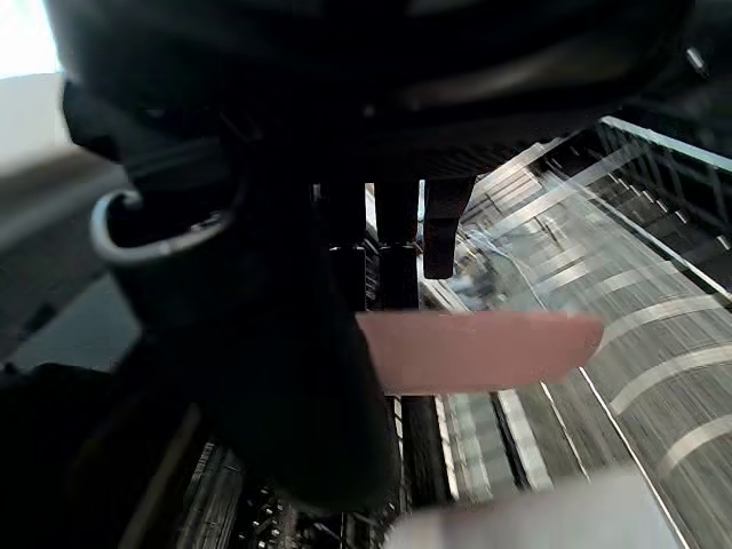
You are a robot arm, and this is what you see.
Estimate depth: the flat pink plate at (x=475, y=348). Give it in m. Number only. 0.101
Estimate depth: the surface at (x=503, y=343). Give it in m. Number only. 0.104
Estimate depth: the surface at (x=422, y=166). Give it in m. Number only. 0.068
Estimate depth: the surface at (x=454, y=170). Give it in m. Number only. 0.076
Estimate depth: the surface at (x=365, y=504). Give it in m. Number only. 0.074
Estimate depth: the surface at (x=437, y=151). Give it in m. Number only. 0.060
